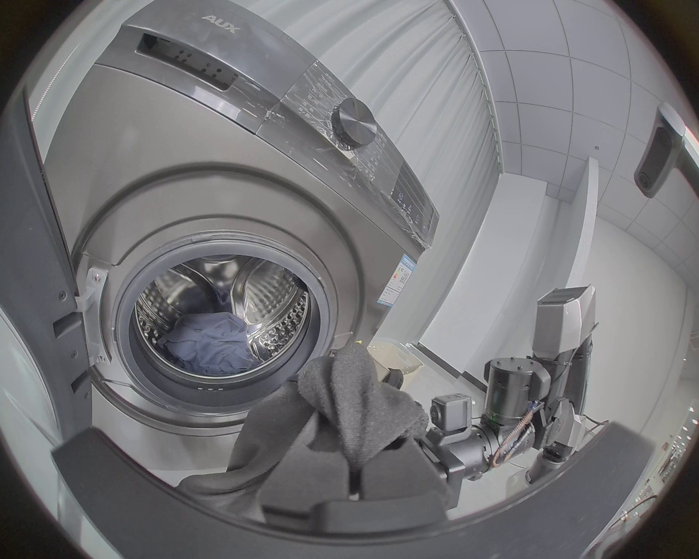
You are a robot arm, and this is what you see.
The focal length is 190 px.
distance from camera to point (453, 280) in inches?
86.6 inches
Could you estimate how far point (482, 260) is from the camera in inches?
81.8 inches
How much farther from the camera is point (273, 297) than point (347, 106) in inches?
16.9 inches
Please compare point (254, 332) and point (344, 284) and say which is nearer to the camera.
point (344, 284)
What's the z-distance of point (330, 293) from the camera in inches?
11.9 inches
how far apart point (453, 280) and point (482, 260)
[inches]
18.3 inches
